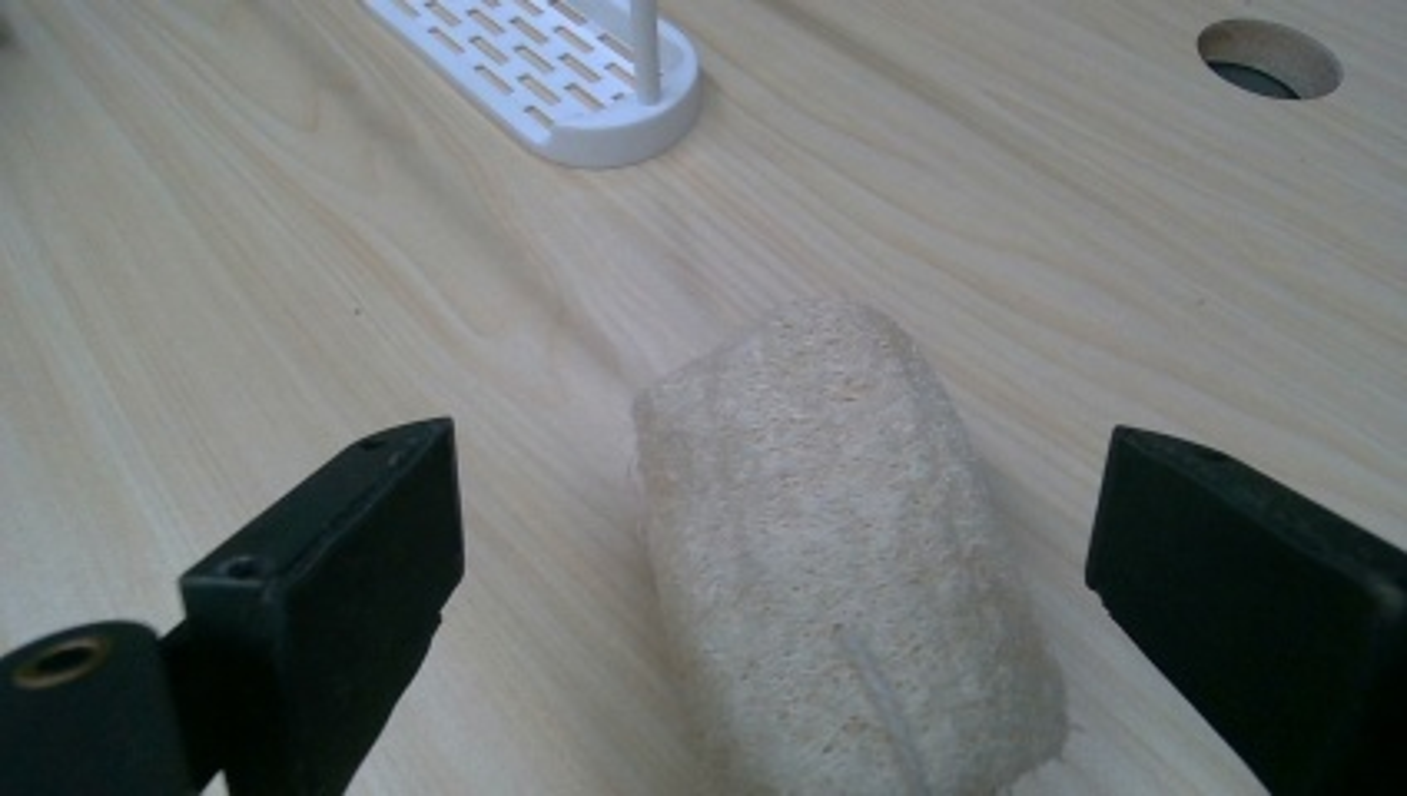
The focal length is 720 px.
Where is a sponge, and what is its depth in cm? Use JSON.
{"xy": [871, 674], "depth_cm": 10.1}
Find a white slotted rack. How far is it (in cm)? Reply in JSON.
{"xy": [535, 58], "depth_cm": 26.6}
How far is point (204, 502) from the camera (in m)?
0.177
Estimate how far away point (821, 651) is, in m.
0.103
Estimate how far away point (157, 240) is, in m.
0.222
